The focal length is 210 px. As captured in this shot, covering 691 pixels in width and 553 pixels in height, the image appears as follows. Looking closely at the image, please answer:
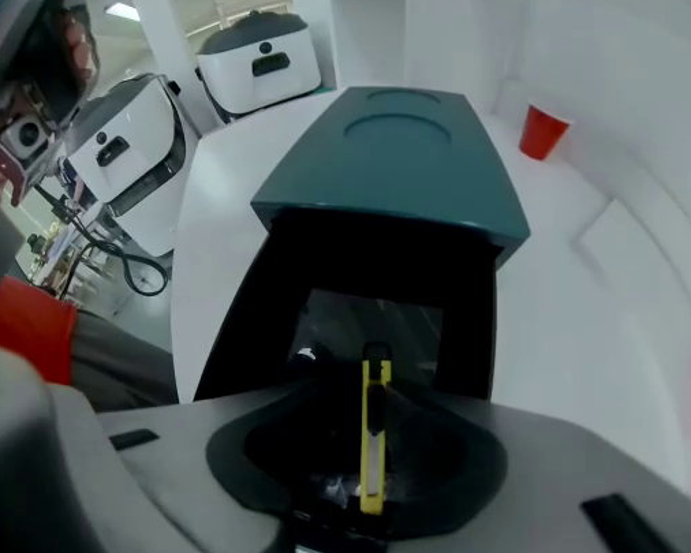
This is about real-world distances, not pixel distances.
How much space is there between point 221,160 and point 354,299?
35.1cm

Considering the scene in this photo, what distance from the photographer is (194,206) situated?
0.262m

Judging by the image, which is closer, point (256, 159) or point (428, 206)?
point (428, 206)

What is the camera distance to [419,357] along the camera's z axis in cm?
13.7

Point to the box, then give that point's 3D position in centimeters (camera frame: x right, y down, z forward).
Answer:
(399, 165), at (3.3, -7.0, 11.7)

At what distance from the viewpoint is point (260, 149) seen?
30.1 centimetres

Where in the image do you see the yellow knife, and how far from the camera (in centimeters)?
(374, 403), 9.6 centimeters

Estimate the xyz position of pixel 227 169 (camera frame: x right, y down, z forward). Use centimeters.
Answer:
(-19.3, -16.9, 29.0)

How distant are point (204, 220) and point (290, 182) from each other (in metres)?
0.195

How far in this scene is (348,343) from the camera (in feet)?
0.490

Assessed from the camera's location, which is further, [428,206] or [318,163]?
[318,163]

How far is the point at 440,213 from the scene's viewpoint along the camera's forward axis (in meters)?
0.095

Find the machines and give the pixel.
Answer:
(261,64)

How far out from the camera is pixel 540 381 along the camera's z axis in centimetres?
10.8

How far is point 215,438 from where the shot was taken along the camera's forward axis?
44 mm

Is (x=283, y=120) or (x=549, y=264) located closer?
(x=549, y=264)

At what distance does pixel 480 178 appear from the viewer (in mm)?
105

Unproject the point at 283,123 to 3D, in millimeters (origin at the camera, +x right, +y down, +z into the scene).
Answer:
(-125, -292, 338)

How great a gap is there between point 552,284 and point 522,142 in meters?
0.234

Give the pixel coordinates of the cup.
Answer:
(544, 131)

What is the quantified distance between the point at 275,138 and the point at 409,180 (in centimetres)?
31.5
